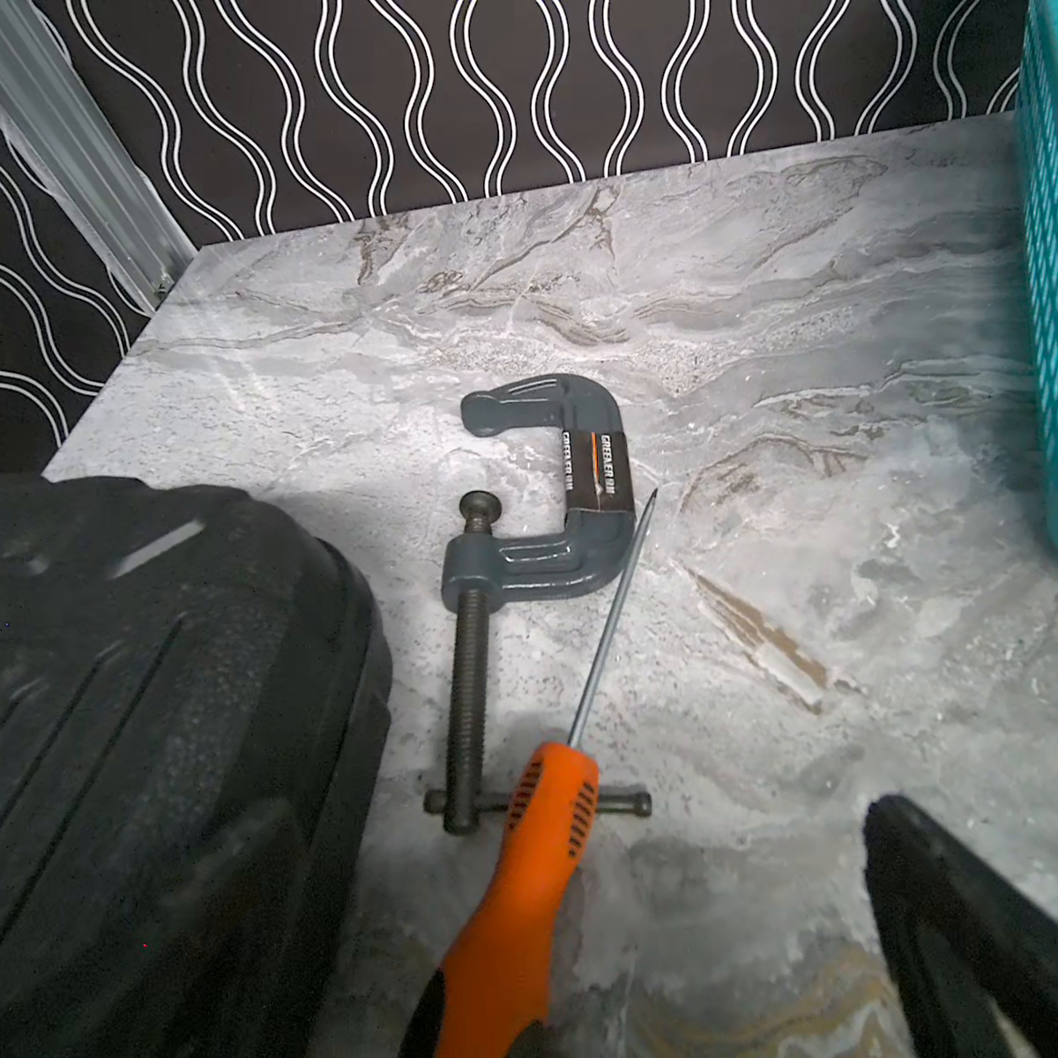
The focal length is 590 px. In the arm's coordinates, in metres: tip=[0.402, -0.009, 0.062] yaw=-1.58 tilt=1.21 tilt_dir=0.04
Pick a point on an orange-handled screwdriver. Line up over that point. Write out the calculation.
Orange-handled screwdriver: pixel (484, 1008)
Going straight down, the gripper lands at: (619, 903)
Error right in the picture ~ -0.023 m
Error up in the picture ~ -0.018 m
Picture right, in the arm's axes = (cos(yaw), sin(yaw)) = (cos(-1.58), sin(-1.58)) = (-0.009, -1.000)
Picture up, in the arm's axes = (-sin(yaw), cos(yaw)) = (1.000, -0.009)
Move = error right * picture right + error up * picture up = -0.023 * (-0.009, -1.000) + (-0.018) * (1.000, -0.009) = (-0.018, 0.023) m
Goal = tip + move = (0.402, -0.009) + (-0.018, 0.023) = (0.384, 0.014) m
Length of the move = sqrt((-0.018)**2 + 0.023**2) = 0.029 m
Already lined up (within 0.02 m)? 0.029 >= 0.02, so no
